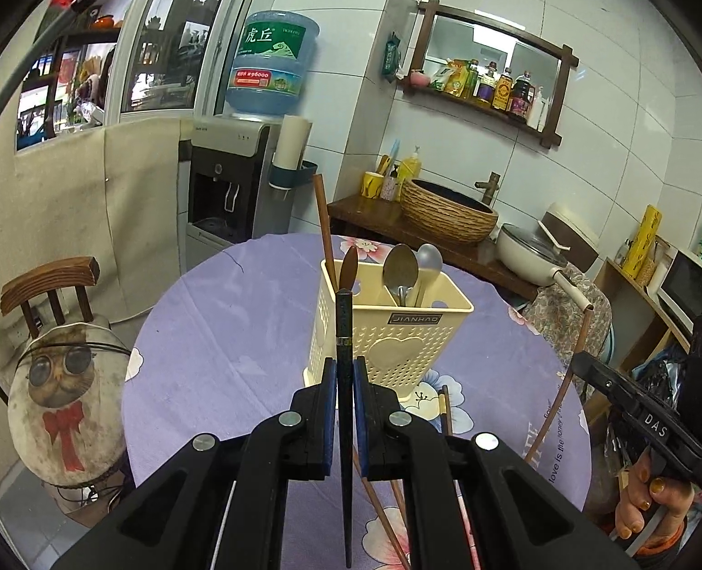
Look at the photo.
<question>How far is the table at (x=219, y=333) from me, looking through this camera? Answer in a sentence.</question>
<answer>The depth of the table at (x=219, y=333) is 13.5 inches.</answer>
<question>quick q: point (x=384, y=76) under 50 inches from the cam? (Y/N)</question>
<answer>Y</answer>
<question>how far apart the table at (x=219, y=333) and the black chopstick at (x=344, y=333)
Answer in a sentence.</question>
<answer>The real-world distance between the table at (x=219, y=333) and the black chopstick at (x=344, y=333) is approximately 11.5 inches.</answer>
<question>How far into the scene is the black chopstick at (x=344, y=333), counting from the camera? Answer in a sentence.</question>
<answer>As far as I can tell, the black chopstick at (x=344, y=333) is 4.5 inches from the camera.</answer>
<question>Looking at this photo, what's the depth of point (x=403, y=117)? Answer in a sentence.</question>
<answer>Along the camera's viewing axis, point (x=403, y=117) is 44.0 inches out.</answer>
